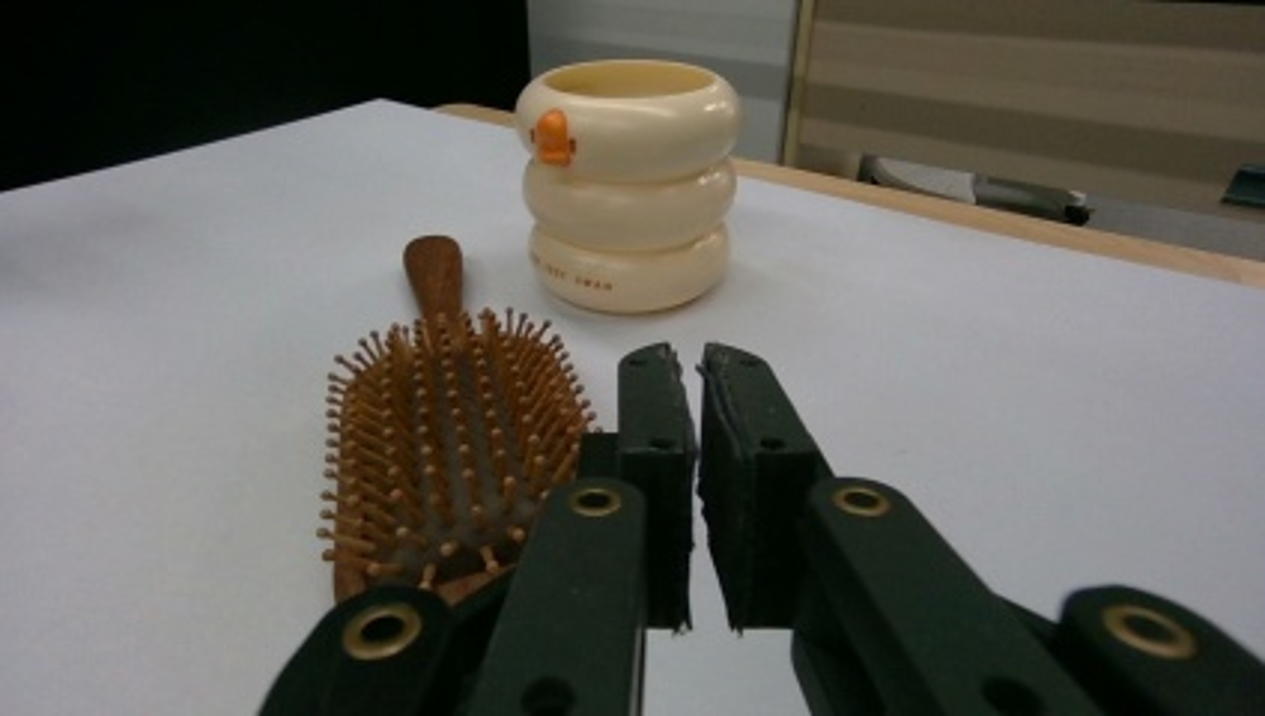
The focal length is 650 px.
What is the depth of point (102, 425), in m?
0.25
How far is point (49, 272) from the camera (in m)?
0.36
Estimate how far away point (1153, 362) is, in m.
0.28
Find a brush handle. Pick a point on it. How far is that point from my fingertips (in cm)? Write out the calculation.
Where the fingertips would meet: at (681, 406), depth ~ 11.2 cm
Brush handle: at (434, 252), depth ~ 33.5 cm
Forward = object depth - fingertip depth = 33.5 - 11.2 = 22.3 cm
Right of the fingertips ~ -11.0 cm
Down from the fingertips ~ -6.4 cm
Distance = sqrt(forward**2 + right**2 + down**2) = sqrt(22.3**2 + (-11.0)**2 + (-6.4)**2) = 25.7 cm
